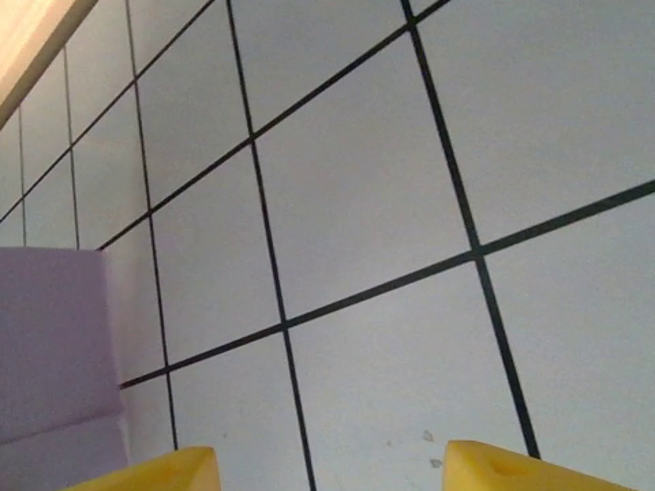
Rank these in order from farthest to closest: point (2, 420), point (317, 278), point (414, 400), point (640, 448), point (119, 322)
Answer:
point (119, 322)
point (2, 420)
point (317, 278)
point (414, 400)
point (640, 448)

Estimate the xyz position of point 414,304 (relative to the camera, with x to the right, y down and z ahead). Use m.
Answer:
(0.033, 0.023, 0.207)

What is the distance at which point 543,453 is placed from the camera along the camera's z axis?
0.169 meters

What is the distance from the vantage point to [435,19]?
0.713 ft

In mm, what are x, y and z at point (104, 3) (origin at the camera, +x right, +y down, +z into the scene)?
(-172, -186, 418)

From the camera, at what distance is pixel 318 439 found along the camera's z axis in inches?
9.00

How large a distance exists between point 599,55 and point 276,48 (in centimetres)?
15.8

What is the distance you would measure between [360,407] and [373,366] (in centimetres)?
1.8

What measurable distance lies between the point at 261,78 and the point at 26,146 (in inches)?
12.82

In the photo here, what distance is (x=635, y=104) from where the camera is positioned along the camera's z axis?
0.166m

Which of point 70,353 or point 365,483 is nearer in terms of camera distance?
point 365,483

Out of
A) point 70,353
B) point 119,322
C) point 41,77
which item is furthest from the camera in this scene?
point 41,77

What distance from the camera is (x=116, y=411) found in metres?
0.329

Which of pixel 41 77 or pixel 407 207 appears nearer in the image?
pixel 407 207

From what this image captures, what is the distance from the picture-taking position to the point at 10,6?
46.1 cm

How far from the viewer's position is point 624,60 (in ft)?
0.558

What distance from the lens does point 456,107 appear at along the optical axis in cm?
20.6

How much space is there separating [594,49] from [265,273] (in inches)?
6.45

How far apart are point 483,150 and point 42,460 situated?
10.83 inches

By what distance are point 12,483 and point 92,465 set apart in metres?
0.043

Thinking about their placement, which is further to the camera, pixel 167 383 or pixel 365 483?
pixel 167 383

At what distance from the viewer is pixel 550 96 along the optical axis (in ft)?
0.602

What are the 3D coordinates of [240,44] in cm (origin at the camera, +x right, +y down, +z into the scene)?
(-4.7, -10.9, 29.8)
